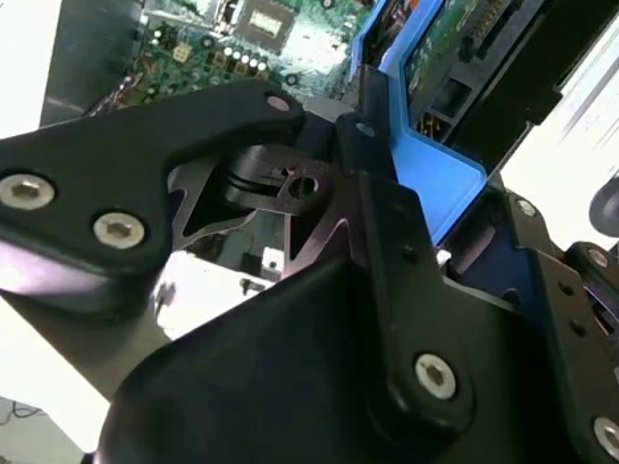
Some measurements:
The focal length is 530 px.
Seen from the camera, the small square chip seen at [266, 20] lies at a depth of 0.419 m.
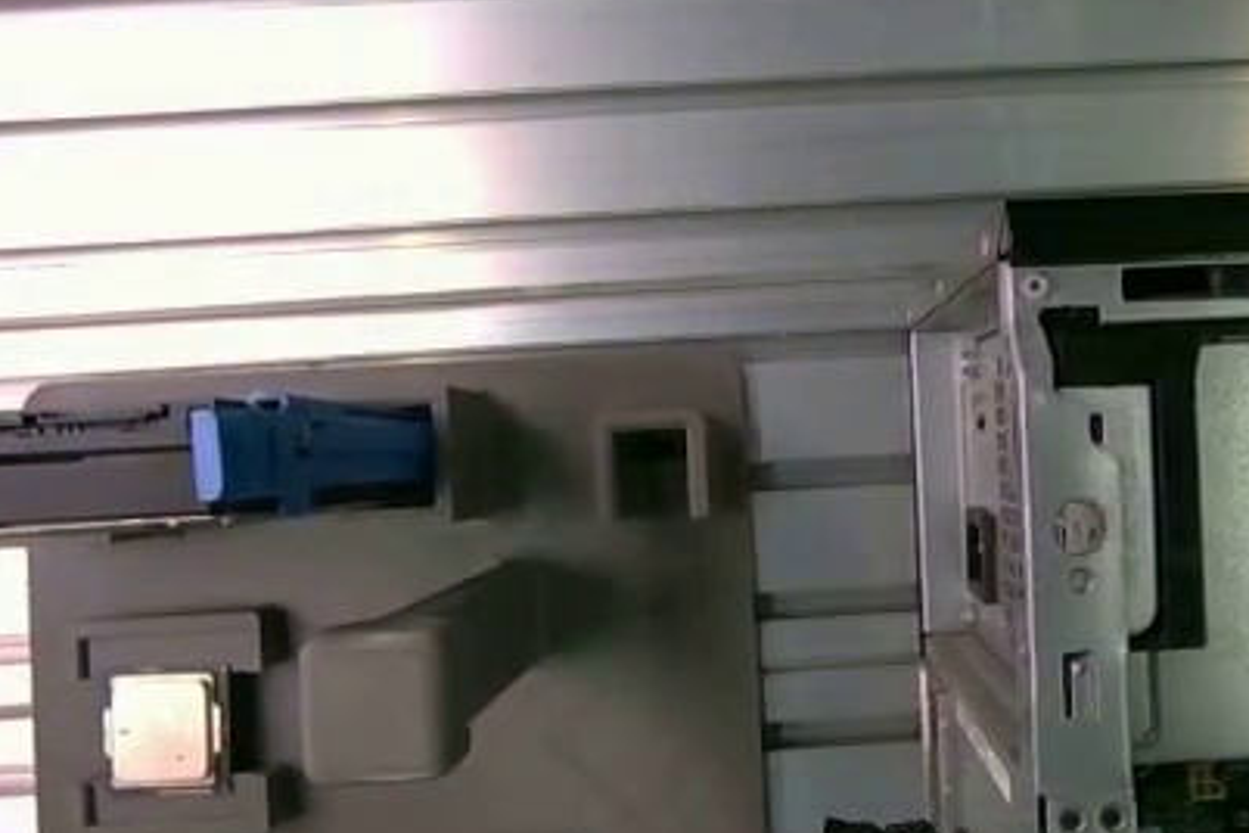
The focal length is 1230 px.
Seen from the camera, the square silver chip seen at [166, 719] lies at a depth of 0.354 m.
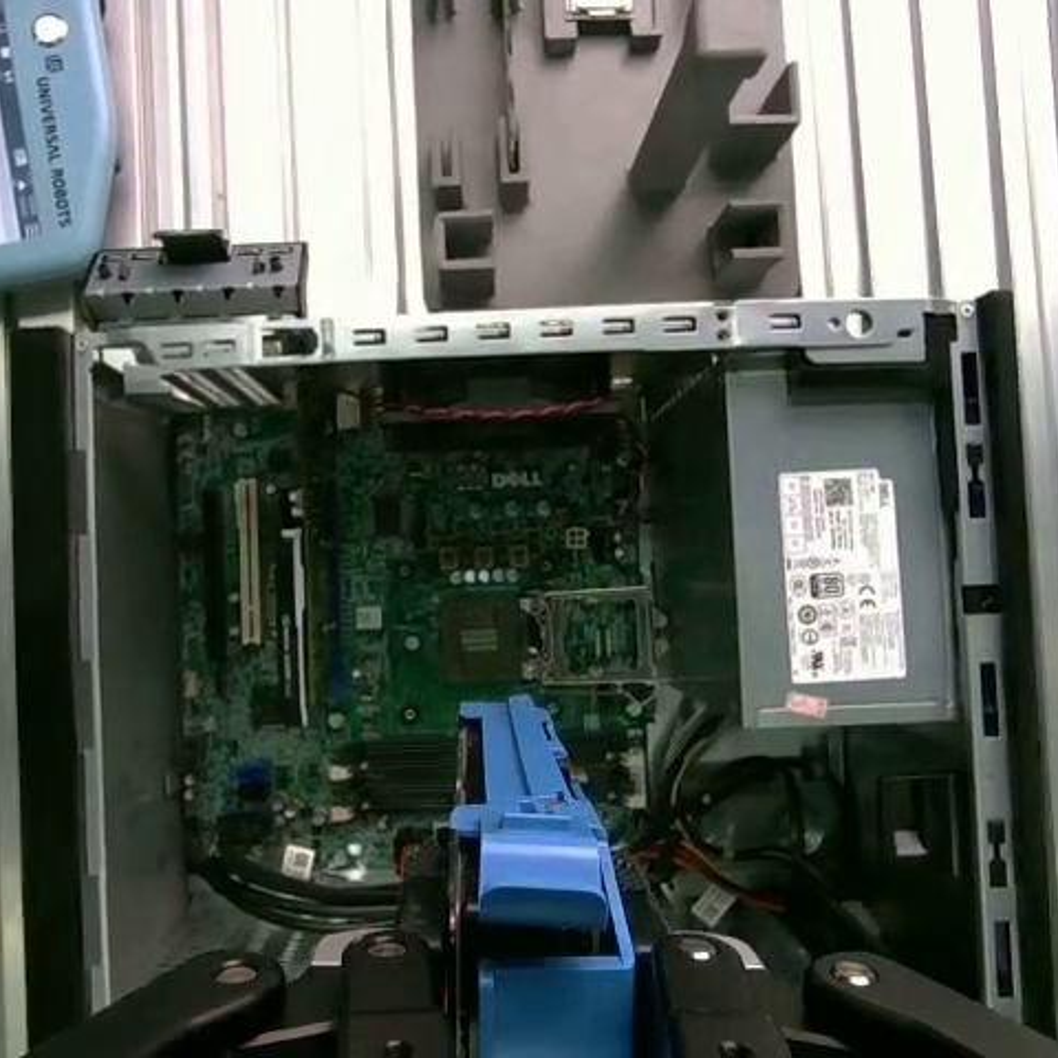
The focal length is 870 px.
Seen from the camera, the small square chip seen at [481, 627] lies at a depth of 0.455 m.
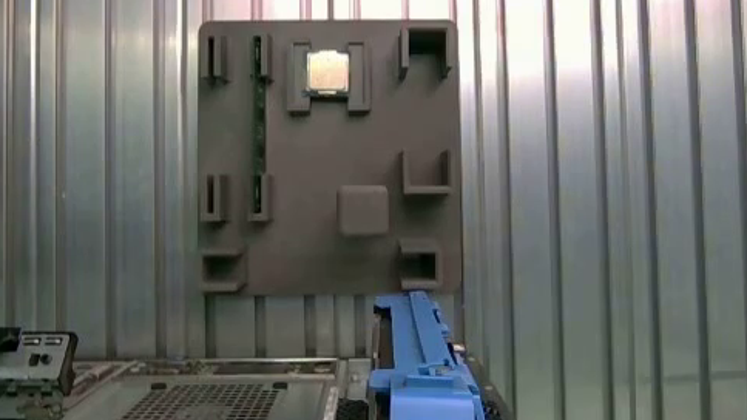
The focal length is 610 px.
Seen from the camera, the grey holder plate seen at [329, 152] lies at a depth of 0.482 m.
